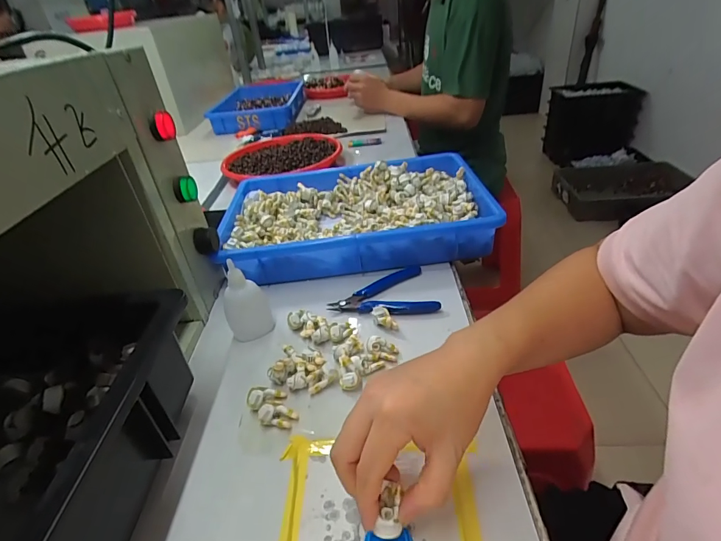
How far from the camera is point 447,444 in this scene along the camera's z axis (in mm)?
241

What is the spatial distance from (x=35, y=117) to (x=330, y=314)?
30.3 cm

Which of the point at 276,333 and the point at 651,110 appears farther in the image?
the point at 651,110

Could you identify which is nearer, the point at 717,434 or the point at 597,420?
the point at 717,434

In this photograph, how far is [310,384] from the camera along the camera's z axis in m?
0.367

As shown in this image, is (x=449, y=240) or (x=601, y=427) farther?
(x=601, y=427)

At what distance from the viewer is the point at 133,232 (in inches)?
14.93

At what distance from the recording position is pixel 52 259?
1.151 feet

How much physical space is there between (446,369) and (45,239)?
34.8cm

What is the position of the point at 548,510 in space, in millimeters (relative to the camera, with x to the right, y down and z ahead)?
(199, 254, 422)

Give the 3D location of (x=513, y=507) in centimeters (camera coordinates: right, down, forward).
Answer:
(10.5, 16.3, 27.5)

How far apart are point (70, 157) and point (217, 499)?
0.877 ft

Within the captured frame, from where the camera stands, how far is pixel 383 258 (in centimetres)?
51.0

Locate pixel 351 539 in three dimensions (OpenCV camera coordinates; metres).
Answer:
(-0.006, 0.178, 0.264)

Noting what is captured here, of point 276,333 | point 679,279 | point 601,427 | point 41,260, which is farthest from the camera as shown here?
point 601,427

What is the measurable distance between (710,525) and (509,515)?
114mm

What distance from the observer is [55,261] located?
1.156 ft

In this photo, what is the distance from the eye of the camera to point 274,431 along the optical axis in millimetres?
340

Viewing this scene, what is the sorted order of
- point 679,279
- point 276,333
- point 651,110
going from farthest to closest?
point 651,110, point 276,333, point 679,279

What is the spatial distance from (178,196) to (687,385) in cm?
45.8

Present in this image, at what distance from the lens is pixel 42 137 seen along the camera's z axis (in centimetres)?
25.7

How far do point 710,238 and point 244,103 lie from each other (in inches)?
54.86

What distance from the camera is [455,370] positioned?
0.831 ft
